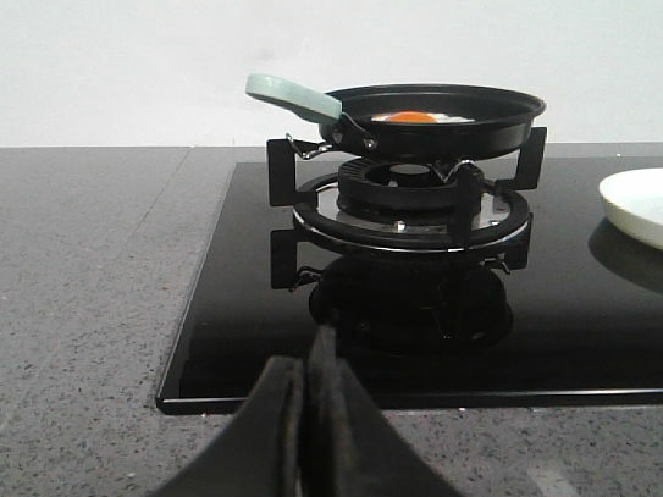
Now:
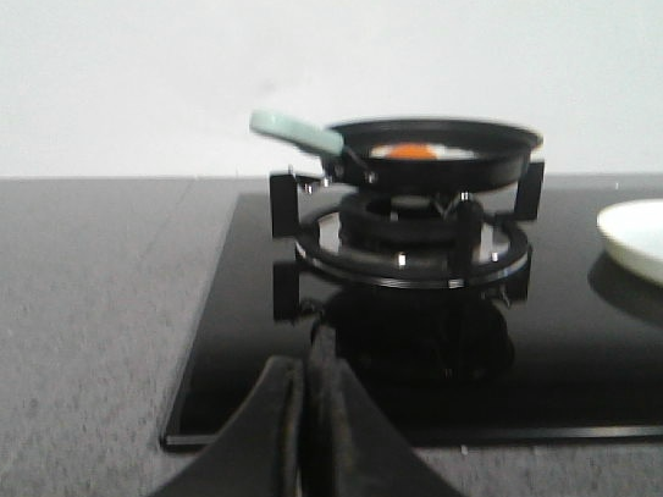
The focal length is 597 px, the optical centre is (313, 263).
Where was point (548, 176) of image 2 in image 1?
[550, 145]
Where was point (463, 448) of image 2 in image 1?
[461, 410]
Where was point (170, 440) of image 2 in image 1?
[167, 402]
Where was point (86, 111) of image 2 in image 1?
[80, 80]
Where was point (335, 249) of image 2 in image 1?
[333, 217]
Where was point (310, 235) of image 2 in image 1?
[308, 203]
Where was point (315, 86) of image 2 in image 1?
[313, 54]
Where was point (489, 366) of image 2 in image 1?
[487, 330]
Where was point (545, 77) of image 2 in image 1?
[547, 45]
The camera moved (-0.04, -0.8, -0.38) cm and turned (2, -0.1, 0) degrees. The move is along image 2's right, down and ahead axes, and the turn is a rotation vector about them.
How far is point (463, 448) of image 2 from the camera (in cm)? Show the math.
Same point in image 1: (461, 410)
Lens distortion: small
Without the rotation = (461, 410) rotated by (-2, 0.1, 0) degrees = (463, 432)
Shift in y = 432 − 448 = -16 px
Pixels from centre = 432 − 263 = 169 px
Depth = (focal length × move down − pixels from centre × move ahead) ÷ shift = (597 × (-0.8) − 169 × (-0.38)) ÷ (-16) = (-477.6 − (-64.22)) ÷ (-16) = -413.38 ÷ (-16) = 25.8 cm
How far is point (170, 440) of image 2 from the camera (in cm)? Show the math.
Same point in image 1: (167, 402)
Lens distortion: small
Without the rotation = (167, 402) rotated by (-2, 0.1, 0) degrees = (167, 424)
Shift in y = 424 − 440 = -16 px
Pixels from centre = 424 − 263 = 161 px
Depth = (focal length × move down − pixels from centre × move ahead) ÷ shift = (597 × (-0.8) − 161 × (-0.38)) ÷ (-16) = (-477.6 − (-61.18)) ÷ (-16) = -416.42 ÷ (-16) = 26.0 cm
